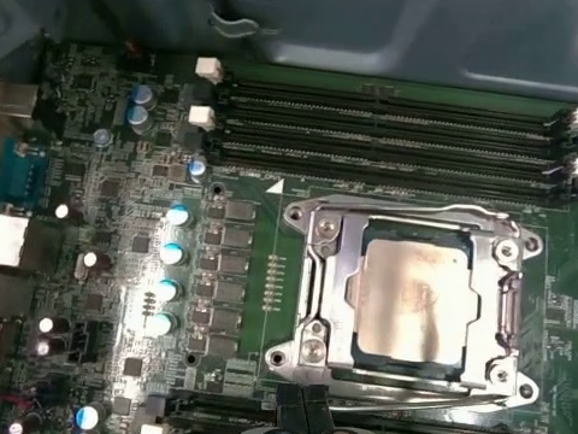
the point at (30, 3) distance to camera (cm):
14.2
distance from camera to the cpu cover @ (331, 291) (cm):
17.9
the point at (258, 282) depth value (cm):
18.4
